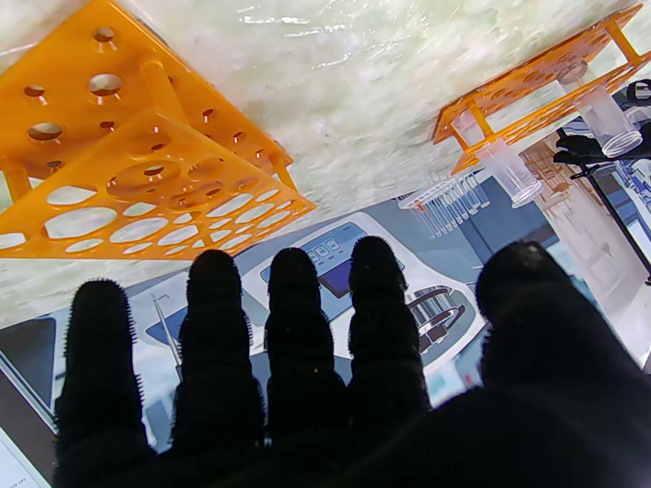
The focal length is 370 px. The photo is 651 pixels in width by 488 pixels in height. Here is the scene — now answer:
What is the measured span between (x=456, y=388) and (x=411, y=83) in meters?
0.73

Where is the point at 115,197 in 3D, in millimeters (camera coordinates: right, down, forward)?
(-86, -19, 145)

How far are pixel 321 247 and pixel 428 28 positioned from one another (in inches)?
23.72

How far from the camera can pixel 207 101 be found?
0.627 feet

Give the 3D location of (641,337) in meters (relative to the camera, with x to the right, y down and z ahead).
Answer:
(1.688, 0.500, 2.084)

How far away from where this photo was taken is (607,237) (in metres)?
2.38

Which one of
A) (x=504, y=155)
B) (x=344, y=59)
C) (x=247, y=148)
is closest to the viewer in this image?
(x=344, y=59)

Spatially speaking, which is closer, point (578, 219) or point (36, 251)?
point (36, 251)

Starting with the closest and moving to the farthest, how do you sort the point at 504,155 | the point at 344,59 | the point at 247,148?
the point at 344,59, the point at 247,148, the point at 504,155

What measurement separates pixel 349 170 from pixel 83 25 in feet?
1.12

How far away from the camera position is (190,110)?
0.19m

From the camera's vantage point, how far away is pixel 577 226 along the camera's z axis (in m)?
2.39

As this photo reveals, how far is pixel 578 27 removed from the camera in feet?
1.20

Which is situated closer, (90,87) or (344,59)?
(90,87)

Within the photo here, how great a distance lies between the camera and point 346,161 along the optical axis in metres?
0.42

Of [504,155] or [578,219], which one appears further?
[578,219]

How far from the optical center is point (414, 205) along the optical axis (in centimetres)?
110.6

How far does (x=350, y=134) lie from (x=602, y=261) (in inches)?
100.08

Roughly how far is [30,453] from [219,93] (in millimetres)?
533

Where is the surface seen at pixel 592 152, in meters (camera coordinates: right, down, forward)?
(0.295, -0.102, 0.430)

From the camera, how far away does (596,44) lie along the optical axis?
41.5cm

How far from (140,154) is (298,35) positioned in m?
0.11

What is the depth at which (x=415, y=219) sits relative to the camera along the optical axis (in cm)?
107.3
